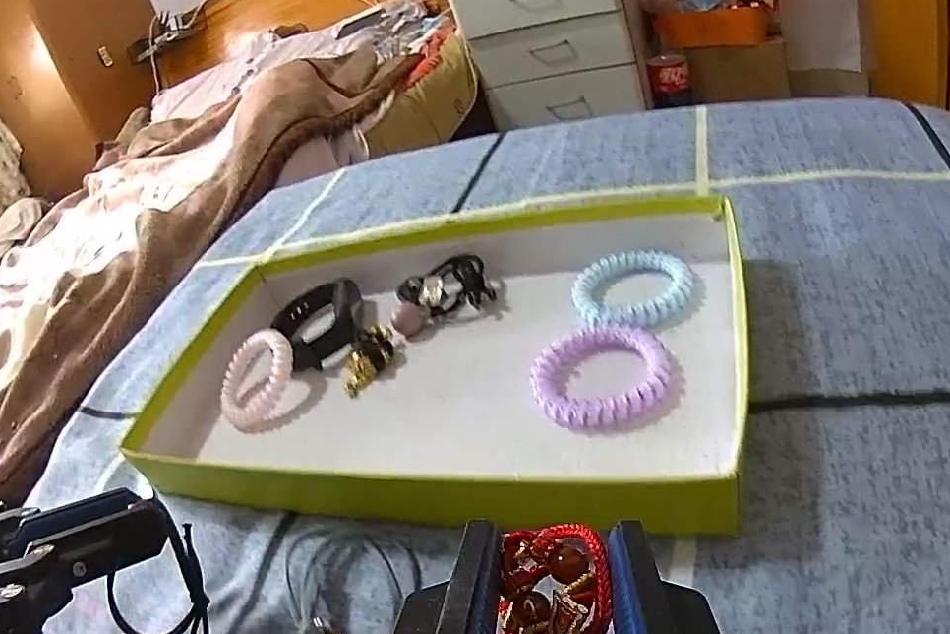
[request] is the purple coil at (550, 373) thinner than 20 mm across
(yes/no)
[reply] no
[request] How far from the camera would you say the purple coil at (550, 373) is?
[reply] That's 23.6 cm.
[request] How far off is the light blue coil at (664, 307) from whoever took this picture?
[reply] That's 24.6 cm.
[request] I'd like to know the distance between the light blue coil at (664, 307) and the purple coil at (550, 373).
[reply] Around 5.5 cm.
